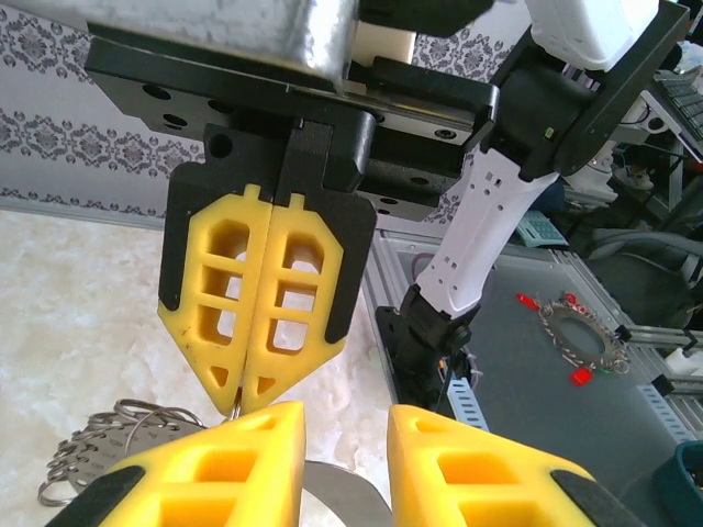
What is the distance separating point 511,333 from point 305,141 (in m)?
0.71

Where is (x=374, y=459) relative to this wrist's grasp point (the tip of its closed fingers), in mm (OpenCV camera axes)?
(33, 185, 396)

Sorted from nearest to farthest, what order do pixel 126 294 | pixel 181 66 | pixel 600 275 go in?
1. pixel 181 66
2. pixel 126 294
3. pixel 600 275

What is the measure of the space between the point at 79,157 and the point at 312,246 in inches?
27.63

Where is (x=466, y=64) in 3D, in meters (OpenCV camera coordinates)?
(0.188, -0.312, 0.659)

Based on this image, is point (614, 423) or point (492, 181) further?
point (614, 423)

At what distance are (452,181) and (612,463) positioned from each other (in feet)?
2.09

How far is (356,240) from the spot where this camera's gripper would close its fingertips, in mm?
44

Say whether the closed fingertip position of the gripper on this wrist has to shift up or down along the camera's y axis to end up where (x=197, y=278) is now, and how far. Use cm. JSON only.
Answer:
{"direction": "up", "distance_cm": 3.1}

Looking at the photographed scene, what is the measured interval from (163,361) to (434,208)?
1.467 ft

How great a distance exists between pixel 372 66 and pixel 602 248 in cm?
124.8

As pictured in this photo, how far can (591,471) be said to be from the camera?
22.34 inches

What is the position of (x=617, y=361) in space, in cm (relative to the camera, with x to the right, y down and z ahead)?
(48.0, 16.6, 75.0)

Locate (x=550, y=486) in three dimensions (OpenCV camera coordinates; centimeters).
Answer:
(2.9, 3.1, 6.0)

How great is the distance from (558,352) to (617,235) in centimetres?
61.6

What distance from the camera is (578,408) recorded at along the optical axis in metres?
0.65

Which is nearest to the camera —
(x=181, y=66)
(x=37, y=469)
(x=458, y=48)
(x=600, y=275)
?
(x=181, y=66)

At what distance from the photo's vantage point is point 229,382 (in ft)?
0.39

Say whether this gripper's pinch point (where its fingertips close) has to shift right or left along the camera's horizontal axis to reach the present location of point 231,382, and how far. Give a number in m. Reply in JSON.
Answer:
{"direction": "left", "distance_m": 0.032}

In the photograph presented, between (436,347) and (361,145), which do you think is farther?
(436,347)

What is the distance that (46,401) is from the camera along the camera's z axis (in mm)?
433

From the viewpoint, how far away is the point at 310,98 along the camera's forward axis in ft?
0.34

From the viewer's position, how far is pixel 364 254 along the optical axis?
0.11m

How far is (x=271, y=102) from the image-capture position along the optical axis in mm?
104

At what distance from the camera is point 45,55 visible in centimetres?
56.8

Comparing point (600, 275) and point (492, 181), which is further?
point (600, 275)

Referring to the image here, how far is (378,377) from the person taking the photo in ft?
1.91
